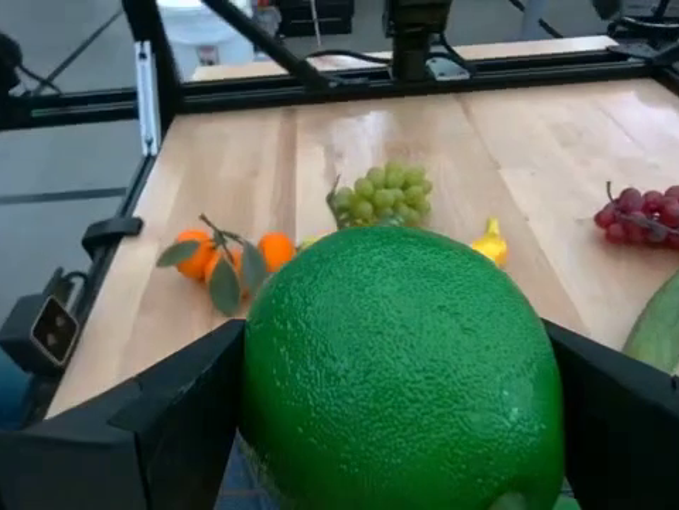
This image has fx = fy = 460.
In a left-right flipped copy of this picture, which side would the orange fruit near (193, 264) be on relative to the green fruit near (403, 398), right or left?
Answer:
right
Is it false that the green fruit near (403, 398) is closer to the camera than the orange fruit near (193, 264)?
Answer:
no
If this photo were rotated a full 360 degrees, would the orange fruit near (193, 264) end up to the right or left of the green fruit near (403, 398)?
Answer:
left
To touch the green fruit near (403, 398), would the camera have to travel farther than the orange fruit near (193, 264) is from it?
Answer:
no
